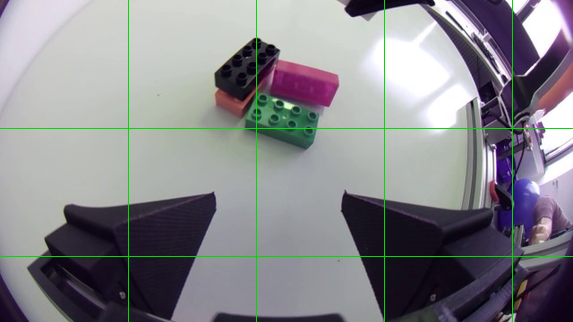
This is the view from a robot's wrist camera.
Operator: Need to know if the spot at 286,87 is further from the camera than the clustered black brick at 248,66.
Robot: yes
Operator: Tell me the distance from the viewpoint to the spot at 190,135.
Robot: About 17.9 centimetres.
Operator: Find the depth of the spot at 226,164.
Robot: About 17.6 centimetres.
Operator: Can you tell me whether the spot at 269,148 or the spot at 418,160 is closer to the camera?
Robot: Looks like the spot at 269,148.
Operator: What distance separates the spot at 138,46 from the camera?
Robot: Somewhere near 20.4 centimetres.
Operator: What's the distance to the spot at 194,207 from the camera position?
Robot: It's about 8.4 centimetres away.
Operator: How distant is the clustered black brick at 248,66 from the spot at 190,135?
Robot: Best guess: 8.3 centimetres.
